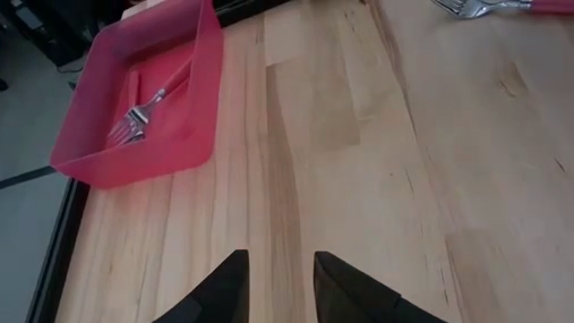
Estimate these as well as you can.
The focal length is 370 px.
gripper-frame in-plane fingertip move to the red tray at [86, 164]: left by 200 millimetres / down by 38 millimetres
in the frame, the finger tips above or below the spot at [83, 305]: above
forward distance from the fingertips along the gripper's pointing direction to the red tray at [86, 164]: 300 millimetres
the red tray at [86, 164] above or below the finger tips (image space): above
